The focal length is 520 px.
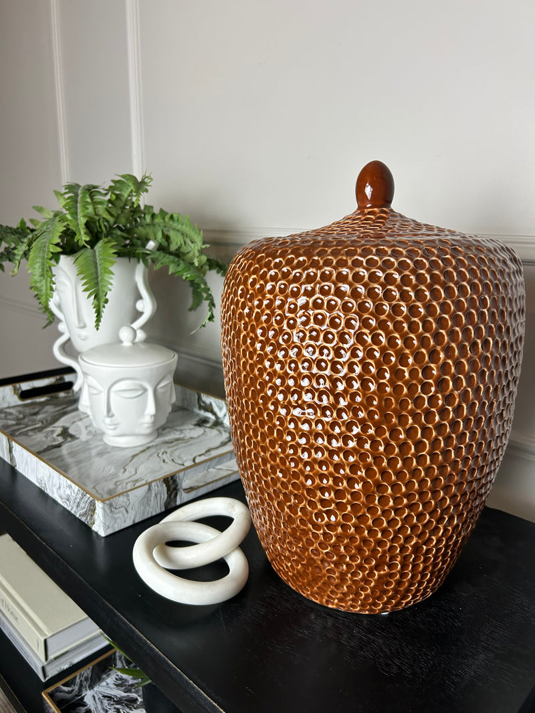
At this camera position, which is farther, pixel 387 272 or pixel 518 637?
pixel 518 637

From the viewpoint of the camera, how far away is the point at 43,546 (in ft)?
2.07

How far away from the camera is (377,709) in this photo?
0.40m

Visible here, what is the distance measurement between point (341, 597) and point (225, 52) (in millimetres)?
929

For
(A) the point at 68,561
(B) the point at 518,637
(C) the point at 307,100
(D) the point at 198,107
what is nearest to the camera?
(B) the point at 518,637

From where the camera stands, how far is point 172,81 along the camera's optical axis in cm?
109

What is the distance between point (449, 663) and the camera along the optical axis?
0.45 m

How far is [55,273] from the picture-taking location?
92 centimetres

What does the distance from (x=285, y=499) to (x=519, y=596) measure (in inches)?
11.0

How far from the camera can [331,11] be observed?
783mm

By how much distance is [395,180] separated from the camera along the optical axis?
0.76m

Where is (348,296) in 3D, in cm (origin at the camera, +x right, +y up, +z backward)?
(6, 4, -38)

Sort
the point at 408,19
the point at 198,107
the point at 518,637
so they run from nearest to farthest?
the point at 518,637 < the point at 408,19 < the point at 198,107

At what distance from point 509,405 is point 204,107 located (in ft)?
2.80

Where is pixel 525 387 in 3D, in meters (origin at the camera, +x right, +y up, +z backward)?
(0.34, -0.04, -0.68)

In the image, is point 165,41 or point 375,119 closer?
point 375,119

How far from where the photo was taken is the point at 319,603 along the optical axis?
1.72 feet

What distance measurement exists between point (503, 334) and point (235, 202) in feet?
2.31

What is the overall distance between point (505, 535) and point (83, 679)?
0.74m

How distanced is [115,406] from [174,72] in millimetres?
726

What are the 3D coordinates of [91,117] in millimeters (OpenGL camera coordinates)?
(-470, 641, -1390)

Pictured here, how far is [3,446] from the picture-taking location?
0.84 metres

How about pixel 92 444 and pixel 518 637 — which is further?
pixel 92 444
